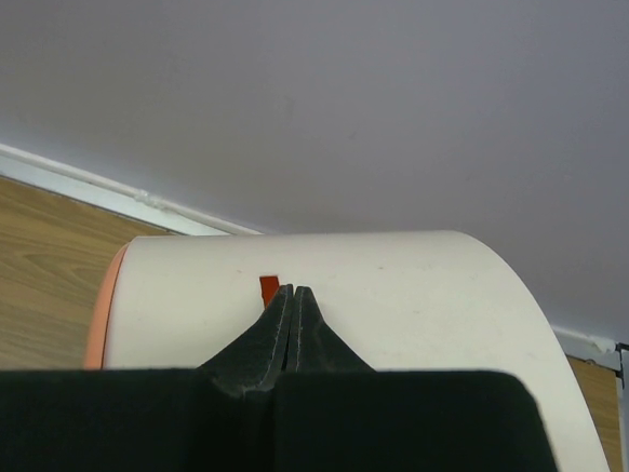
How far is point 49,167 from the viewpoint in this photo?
0.428m

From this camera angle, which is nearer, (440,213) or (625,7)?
(625,7)

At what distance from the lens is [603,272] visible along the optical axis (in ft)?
1.179

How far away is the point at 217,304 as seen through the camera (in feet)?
0.497

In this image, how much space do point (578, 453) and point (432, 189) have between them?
21.4 cm

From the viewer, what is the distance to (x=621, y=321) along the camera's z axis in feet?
1.383

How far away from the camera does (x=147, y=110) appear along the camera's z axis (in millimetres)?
328

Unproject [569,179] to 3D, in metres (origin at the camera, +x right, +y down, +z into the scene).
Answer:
(0.169, -0.037, 0.281)

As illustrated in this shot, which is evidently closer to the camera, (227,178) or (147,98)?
(147,98)

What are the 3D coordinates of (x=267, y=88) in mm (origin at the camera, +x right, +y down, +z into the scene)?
(-31, -98, 281)

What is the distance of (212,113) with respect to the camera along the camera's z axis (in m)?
0.313

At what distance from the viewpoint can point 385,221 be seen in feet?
1.211

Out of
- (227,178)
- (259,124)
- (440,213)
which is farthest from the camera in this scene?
(227,178)

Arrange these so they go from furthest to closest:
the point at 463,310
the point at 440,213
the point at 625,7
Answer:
the point at 440,213, the point at 625,7, the point at 463,310

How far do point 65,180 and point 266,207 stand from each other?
0.212 m

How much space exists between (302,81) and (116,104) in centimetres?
16.1

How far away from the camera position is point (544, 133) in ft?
0.838

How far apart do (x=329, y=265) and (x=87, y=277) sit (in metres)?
0.301

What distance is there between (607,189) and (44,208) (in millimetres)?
473

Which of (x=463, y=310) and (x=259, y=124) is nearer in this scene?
(x=463, y=310)

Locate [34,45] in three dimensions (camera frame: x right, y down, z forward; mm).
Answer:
(-200, -136, 299)

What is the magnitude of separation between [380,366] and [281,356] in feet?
0.221

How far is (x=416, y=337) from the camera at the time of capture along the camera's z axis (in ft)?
0.502
